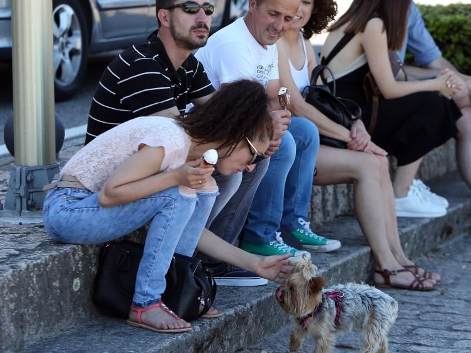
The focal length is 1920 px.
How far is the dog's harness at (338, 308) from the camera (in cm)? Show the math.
Edges: (297, 319), (340, 319)
True size ≈ 16.3 cm
Size in pixels = 340 - 297 = 43 px
Depth = focal length * true size / size in pixels = 1920 * 16.3 / 43 = 727.8 cm
